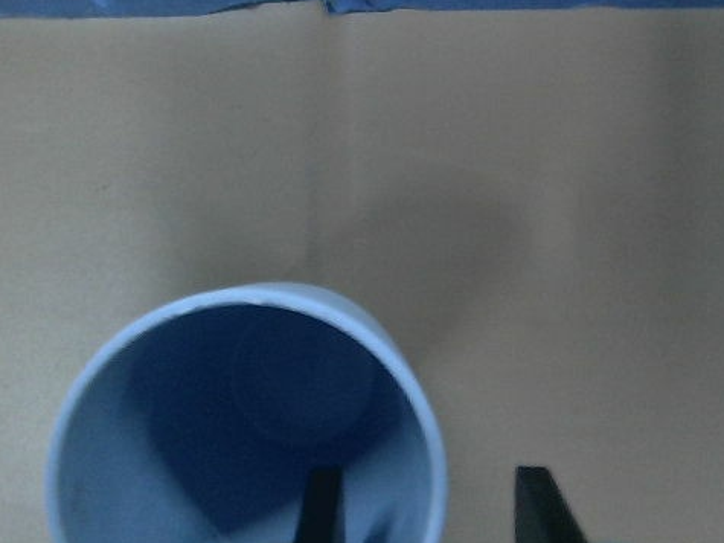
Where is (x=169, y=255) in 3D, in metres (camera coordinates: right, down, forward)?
(-0.064, -0.005, 0.239)

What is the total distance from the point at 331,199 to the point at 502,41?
0.252 feet

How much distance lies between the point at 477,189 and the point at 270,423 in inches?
4.15

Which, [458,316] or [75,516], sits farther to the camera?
[458,316]

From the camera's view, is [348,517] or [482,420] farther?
[482,420]

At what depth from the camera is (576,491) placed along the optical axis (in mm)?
245

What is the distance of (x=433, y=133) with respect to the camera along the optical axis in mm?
233

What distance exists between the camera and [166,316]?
0.15 m

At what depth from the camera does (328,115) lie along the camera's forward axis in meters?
0.23

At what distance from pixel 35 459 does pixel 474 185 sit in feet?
0.58

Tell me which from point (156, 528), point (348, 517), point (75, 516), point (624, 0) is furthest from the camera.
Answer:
point (624, 0)

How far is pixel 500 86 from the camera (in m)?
0.23

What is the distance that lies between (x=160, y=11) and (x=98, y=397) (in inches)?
5.39

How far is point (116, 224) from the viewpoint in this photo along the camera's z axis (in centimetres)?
23.8

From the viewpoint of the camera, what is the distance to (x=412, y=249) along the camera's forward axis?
0.24 metres

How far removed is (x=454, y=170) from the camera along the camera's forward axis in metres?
0.23

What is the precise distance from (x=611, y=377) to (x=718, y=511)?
6.1cm

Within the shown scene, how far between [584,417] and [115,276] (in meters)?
0.17

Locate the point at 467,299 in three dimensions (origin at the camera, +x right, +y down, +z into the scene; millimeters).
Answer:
(36, 10, 239)

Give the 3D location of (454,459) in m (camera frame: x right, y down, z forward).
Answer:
(0.032, 0.065, 0.245)

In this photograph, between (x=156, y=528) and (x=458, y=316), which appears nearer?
(x=156, y=528)

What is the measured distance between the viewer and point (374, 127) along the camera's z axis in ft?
0.77

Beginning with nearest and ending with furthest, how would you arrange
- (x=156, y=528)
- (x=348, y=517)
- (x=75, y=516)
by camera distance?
(x=75, y=516) → (x=156, y=528) → (x=348, y=517)
